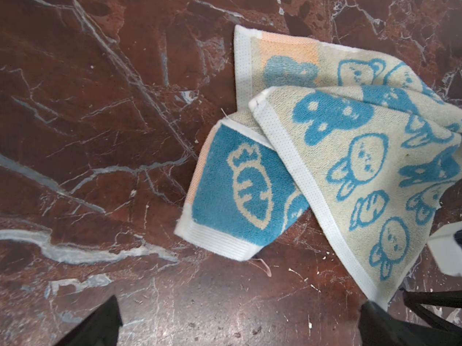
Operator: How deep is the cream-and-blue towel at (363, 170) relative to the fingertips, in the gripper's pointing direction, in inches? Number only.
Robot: 5.7
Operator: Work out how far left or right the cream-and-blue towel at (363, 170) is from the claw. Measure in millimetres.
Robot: right by 119
